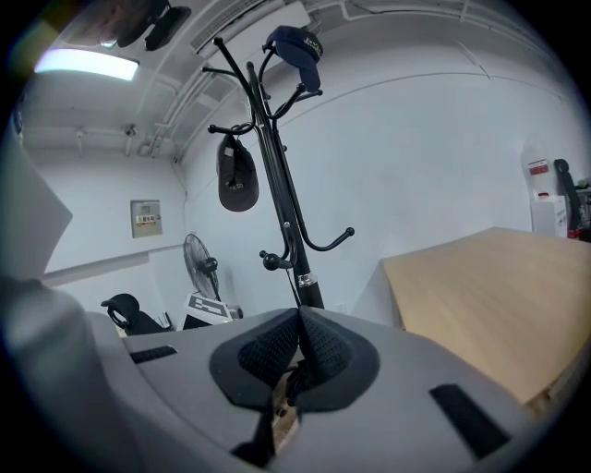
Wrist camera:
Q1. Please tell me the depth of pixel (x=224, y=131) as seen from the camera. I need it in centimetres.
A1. I'd say 27.4cm.

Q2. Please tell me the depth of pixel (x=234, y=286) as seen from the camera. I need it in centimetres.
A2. I'd say 175.1cm.

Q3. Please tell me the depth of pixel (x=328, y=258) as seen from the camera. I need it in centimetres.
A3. I'd say 117.3cm.

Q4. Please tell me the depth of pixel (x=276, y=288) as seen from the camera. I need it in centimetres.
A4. I'd say 145.4cm.

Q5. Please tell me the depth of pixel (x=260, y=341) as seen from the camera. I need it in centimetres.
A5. I'd say 6.5cm.

